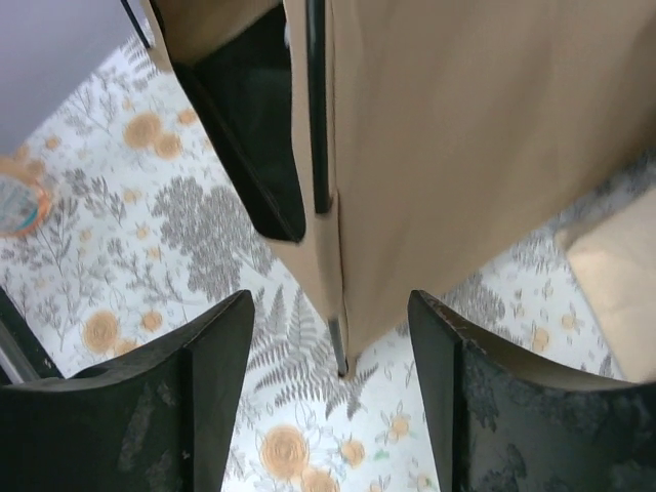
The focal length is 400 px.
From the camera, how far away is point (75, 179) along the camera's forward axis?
0.444m

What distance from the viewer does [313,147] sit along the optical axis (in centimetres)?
13.9

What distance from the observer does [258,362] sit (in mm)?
354

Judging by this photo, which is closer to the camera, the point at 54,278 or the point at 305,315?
the point at 305,315

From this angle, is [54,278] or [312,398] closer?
[312,398]

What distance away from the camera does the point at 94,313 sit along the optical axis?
0.397 m

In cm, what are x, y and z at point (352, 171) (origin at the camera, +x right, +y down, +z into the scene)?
(0.8, -3.2, 16.4)

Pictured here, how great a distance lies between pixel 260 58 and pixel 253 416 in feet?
1.178

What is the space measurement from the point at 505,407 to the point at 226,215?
0.362 m

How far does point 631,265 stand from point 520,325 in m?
0.089

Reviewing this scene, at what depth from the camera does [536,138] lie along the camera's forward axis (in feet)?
0.771

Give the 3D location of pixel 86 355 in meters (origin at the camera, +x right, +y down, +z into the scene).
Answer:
(-0.239, 0.102, 0.387)

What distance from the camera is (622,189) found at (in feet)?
1.091

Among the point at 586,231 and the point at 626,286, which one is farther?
the point at 586,231

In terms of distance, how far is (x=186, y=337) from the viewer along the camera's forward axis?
0.097 meters

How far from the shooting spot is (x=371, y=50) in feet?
0.462

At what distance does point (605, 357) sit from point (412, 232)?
0.671ft

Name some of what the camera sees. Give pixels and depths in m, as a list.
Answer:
- black corner pole (316, 113): 0.132 m
